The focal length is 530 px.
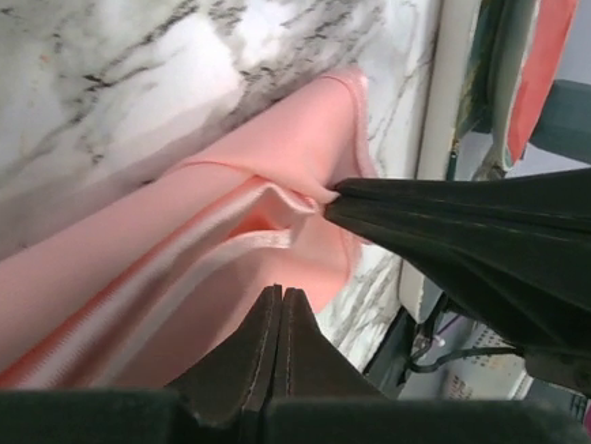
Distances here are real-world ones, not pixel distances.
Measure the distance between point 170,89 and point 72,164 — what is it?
28 mm

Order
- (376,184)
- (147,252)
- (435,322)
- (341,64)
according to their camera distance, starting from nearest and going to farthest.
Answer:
(147,252)
(376,184)
(341,64)
(435,322)

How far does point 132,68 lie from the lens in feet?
0.347

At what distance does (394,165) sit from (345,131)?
12.1cm

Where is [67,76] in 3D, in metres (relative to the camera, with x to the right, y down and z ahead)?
(-0.040, -0.025, 0.094)

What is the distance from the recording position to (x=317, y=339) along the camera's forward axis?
4.00 inches

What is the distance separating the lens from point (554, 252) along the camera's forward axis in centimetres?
12.1

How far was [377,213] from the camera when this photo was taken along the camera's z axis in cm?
14.5

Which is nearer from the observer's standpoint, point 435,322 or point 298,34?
point 298,34

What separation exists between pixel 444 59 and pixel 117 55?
20.2cm

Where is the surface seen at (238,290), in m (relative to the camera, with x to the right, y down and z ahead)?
(-0.016, 0.019, 0.147)

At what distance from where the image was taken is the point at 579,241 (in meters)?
0.119

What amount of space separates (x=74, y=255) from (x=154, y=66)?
0.139 feet

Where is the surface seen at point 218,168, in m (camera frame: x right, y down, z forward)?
(-0.017, -0.012, 0.123)

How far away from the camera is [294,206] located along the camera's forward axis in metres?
0.141

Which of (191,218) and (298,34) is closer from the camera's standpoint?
(191,218)

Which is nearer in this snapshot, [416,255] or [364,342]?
[416,255]

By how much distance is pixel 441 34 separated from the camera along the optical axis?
0.260m

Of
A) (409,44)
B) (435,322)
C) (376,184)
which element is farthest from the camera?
(435,322)

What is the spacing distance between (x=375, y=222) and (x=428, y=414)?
0.115 meters

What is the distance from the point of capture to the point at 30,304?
0.286ft

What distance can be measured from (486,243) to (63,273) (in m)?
0.094

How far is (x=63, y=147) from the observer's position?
97 millimetres
